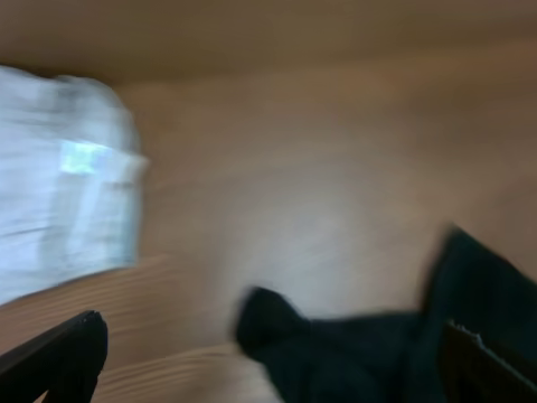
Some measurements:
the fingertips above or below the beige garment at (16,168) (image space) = below
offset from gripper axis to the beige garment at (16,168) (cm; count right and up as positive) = -28.8, -7.0
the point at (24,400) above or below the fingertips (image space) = below
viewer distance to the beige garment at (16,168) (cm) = 40.2
